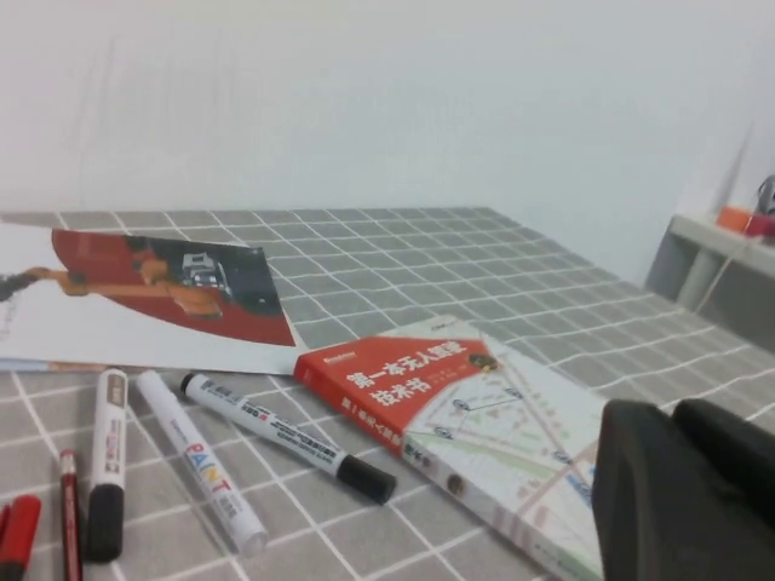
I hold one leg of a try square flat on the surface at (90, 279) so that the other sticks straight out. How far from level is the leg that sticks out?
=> 90°
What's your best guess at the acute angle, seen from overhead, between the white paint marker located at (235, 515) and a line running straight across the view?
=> 53°
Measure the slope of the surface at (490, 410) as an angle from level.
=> 1°
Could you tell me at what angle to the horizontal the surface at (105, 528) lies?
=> 8°
